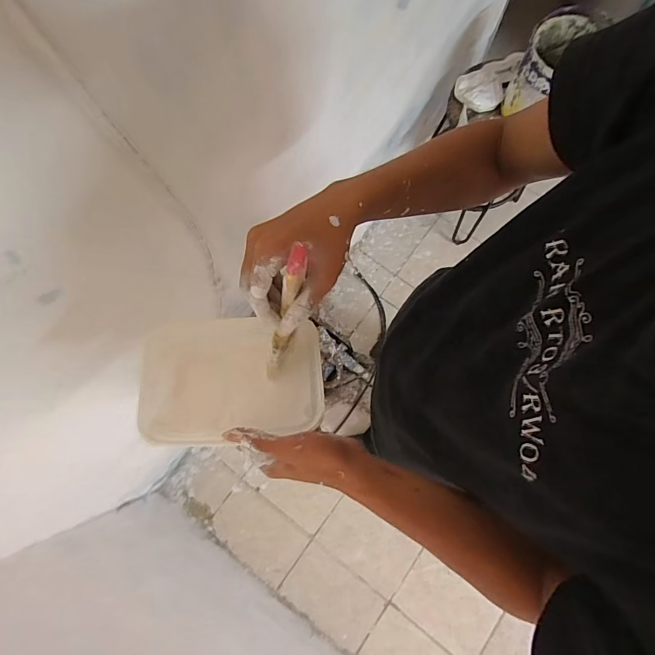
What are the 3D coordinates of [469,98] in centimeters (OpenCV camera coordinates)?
(39.4, -63.5, 107.5)

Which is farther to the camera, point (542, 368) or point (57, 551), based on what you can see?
point (57, 551)

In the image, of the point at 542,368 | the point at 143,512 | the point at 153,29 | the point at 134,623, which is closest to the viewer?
the point at 542,368

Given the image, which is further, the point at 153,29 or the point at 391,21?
the point at 391,21

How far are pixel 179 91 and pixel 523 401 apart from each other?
489 millimetres

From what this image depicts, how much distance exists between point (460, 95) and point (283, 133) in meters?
0.719

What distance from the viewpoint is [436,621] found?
3.908 feet

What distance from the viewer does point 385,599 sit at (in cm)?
121.1

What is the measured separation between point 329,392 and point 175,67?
1066 mm

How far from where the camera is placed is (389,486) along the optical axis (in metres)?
0.359

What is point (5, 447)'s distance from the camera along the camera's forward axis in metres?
0.547

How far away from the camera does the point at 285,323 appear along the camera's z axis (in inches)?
13.15

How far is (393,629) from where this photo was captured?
117.7 cm

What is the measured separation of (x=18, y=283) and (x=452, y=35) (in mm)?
1156

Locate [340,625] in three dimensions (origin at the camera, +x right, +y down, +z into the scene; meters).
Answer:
(0.039, 0.902, 1.171)

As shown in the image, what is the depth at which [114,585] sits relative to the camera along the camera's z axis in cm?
80.9

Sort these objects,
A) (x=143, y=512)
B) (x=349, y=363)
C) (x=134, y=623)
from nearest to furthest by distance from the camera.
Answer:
(x=134, y=623)
(x=143, y=512)
(x=349, y=363)

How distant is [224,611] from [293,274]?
103.8 cm

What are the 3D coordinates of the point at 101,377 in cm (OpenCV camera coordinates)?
(-37.7, 8.3, 64.5)

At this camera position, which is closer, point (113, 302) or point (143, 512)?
point (113, 302)

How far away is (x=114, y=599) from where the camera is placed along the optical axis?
77.9cm

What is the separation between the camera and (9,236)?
35.3 centimetres

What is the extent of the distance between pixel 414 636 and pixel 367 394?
0.737 meters
